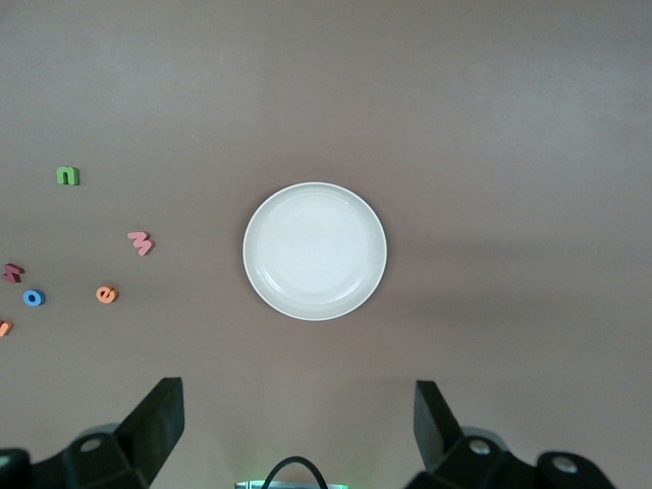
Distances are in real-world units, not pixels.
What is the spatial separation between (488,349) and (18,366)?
73.0 cm

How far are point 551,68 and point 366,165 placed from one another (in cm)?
27.3

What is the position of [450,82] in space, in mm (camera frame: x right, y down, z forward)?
(161, -216, 515)

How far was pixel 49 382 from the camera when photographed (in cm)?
61.5

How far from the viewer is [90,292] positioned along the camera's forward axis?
580 mm

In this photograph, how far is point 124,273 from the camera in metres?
0.574

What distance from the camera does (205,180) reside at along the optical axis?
54.2 centimetres

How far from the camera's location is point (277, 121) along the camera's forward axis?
52.4cm

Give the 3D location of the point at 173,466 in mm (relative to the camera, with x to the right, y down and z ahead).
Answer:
(-261, 371, 658)

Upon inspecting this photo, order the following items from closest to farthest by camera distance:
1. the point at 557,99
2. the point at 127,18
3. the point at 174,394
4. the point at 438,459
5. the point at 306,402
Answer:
the point at 438,459 → the point at 174,394 → the point at 127,18 → the point at 557,99 → the point at 306,402

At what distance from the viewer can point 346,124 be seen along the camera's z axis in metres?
0.527

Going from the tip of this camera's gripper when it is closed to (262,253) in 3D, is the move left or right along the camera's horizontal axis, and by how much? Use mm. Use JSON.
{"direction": "left", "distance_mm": 83}

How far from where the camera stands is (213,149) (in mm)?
532

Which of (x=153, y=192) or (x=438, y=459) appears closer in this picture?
(x=438, y=459)

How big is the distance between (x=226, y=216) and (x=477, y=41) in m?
0.405

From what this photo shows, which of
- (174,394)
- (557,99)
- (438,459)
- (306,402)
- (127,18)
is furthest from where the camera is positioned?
(306,402)

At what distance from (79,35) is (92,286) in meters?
0.340

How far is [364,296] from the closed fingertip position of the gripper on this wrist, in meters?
0.407

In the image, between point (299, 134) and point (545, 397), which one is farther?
point (545, 397)

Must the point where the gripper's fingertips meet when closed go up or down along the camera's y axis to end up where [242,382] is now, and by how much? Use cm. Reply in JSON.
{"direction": "down", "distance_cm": 15.5}

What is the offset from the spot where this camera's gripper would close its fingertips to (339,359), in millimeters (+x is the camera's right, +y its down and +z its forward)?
(28, 116, 448)

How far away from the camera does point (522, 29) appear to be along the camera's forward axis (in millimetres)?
501

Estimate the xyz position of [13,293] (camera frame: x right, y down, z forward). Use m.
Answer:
(-0.466, 0.071, 0.578)

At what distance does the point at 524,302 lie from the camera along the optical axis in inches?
23.27

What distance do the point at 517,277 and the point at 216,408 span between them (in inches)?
20.04

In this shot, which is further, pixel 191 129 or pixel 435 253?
pixel 435 253

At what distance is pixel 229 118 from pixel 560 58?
0.442 m
